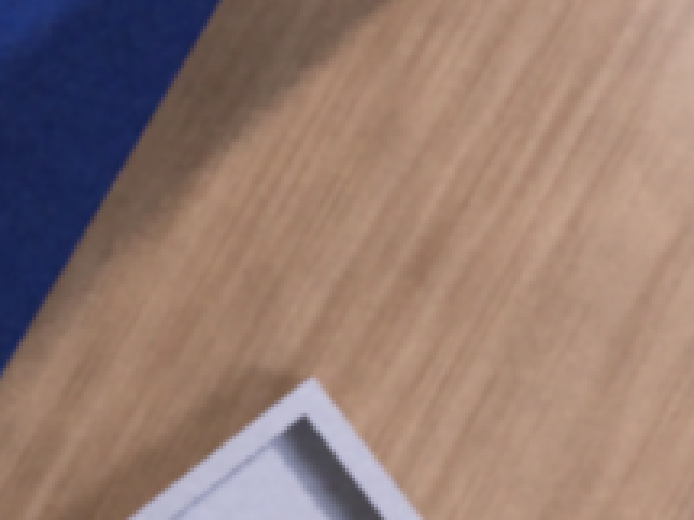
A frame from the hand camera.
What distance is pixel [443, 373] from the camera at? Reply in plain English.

It's about 287 mm away.

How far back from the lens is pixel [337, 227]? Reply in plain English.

Its depth is about 292 mm.

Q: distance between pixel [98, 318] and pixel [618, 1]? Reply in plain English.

About 180 mm.

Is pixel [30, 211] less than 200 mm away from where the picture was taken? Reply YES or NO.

NO

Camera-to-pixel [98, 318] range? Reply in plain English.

It's roughly 292 mm from the lens.

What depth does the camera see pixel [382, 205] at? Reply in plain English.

Maybe 292 mm.

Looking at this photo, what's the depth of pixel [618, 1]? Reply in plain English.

The camera is 296 mm from pixel [618, 1].

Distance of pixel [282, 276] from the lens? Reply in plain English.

Pixel [282, 276] sits about 291 mm away.

